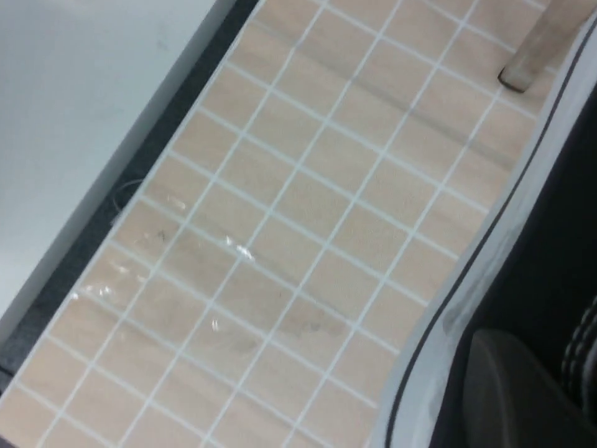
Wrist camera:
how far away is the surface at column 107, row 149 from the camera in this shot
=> Close to 41.7 centimetres.
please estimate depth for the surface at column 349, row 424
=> Somewhere near 38.4 centimetres.
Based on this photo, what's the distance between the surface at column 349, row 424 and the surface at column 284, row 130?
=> About 21.3 centimetres apart.
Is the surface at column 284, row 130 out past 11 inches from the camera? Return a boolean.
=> True
